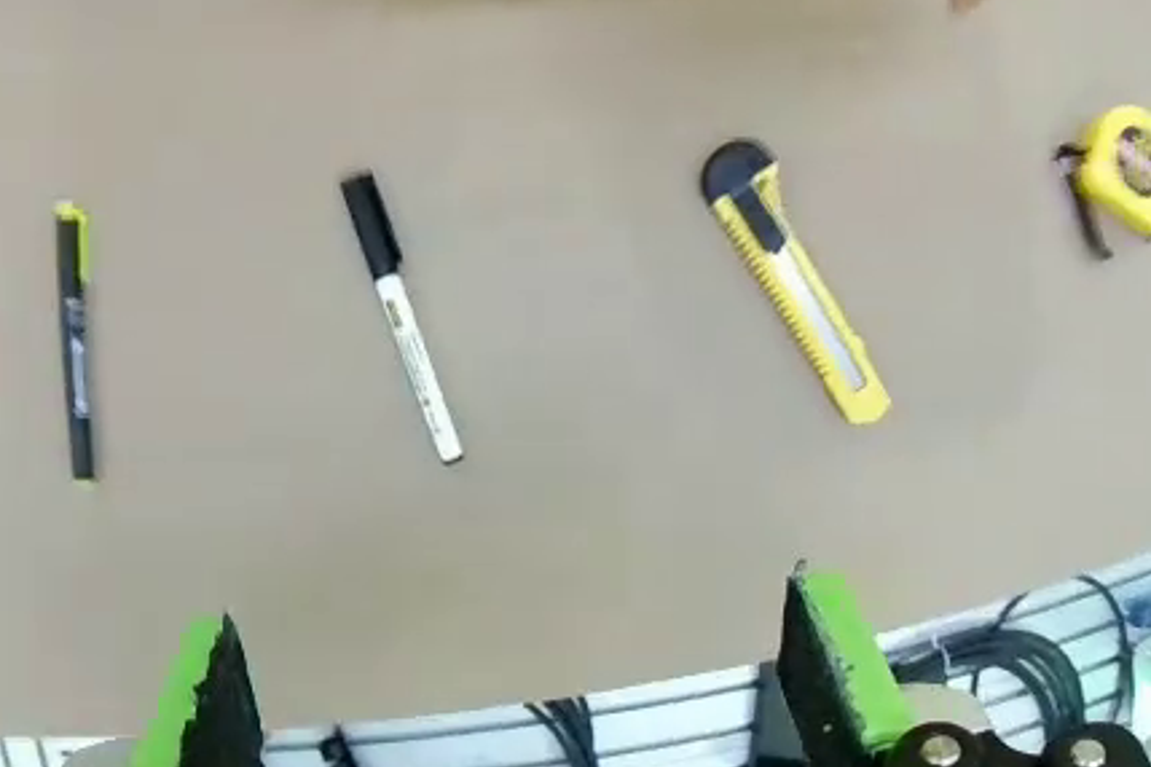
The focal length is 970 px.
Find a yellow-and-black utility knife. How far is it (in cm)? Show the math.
Position in the image: (741, 175)
Opposite edges: (724, 145), (862, 421)
Span in pixels = √((862 - 724)² + (421 - 145)²) = 309 px
Actual span ≈ 14.4 cm
Depth = focal length × actual span / span in pixels = 970 × 14.4 / 309 = 45.2 cm
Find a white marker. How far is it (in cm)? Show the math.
Position in the image: (360, 191)
Opposite edges: (355, 175), (453, 459)
Span in pixels = √((453 - 355)² + (459 - 175)²) = 300 px
Actual span ≈ 13.4 cm
Depth = focal length × actual span / span in pixels = 970 × 13.4 / 300 = 43.3 cm
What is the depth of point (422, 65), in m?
0.443
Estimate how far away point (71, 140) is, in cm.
44.4
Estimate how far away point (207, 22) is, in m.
0.446
